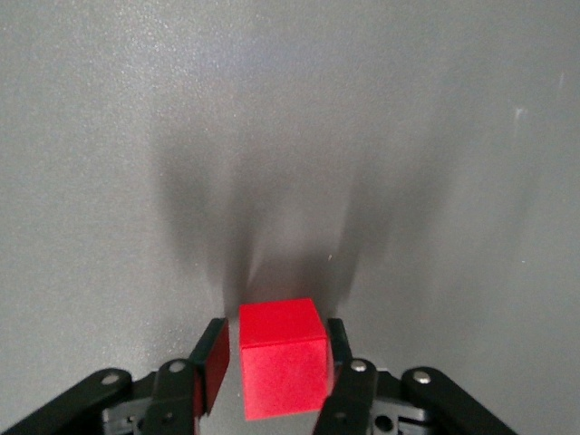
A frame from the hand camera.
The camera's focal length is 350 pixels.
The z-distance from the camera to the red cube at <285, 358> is 134 millimetres.
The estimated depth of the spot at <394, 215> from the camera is 168 millimetres.
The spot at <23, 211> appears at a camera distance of 143 millimetres.
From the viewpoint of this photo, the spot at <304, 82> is 149 millimetres away.
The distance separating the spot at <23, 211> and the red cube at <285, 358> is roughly 123 millimetres.
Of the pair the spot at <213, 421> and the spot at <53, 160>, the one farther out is the spot at <213, 421>.
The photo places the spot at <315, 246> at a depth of 165 millimetres.
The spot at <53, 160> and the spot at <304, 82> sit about 108 millimetres from each other.
